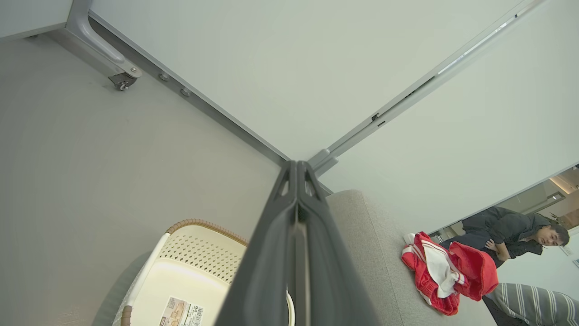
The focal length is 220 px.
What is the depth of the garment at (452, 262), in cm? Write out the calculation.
Actual size: about 16.5 cm
Endpoints: (415, 284), (476, 249)
Size in pixels = sqrt((476 - 415)^2 + (284 - 249)^2) = 70 px
Depth = focal length * actual size / size in pixels = 220 * 16.5 / 70 = 51.9 cm
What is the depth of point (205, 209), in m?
0.65
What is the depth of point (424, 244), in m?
0.54
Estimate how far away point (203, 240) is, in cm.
47.3
